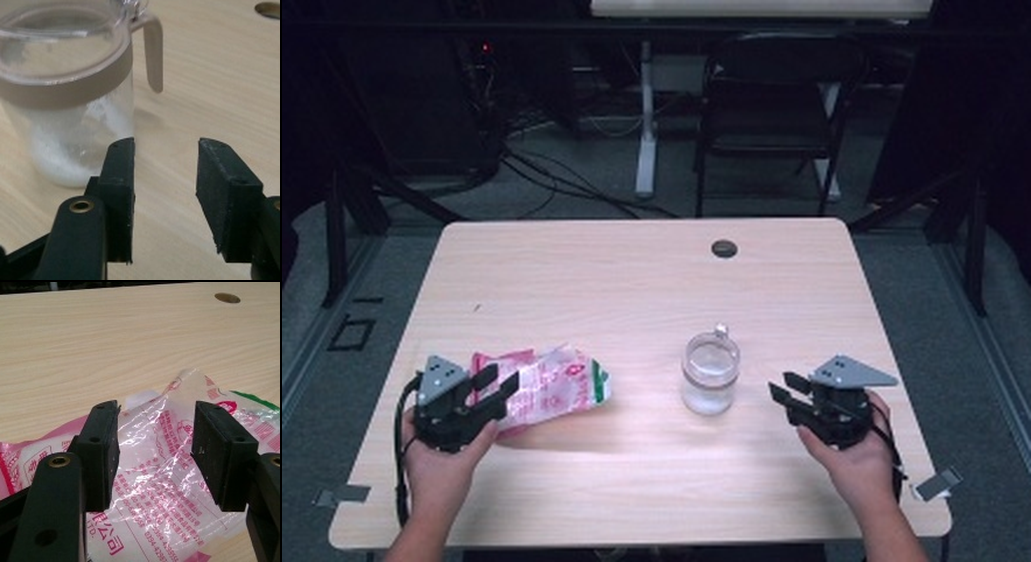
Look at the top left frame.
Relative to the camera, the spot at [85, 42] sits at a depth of 13.5 centimeters.
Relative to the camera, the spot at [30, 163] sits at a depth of 21.0 centimeters.
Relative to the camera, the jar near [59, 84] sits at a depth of 13.8 centimeters.
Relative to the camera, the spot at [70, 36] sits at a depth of 13.0 centimeters.
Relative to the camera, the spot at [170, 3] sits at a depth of 37.4 centimeters.
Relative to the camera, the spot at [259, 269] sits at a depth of 7.0 centimeters.
